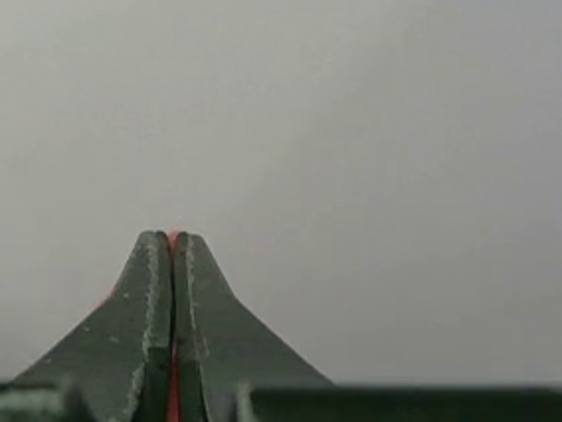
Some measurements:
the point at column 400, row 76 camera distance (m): 0.540
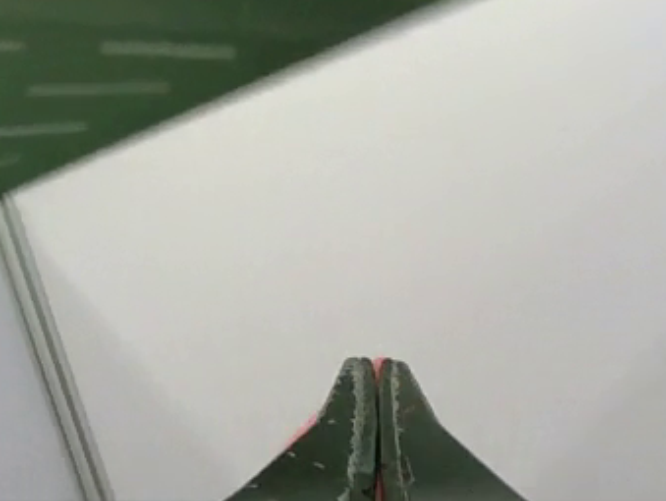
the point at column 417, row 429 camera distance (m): 0.105
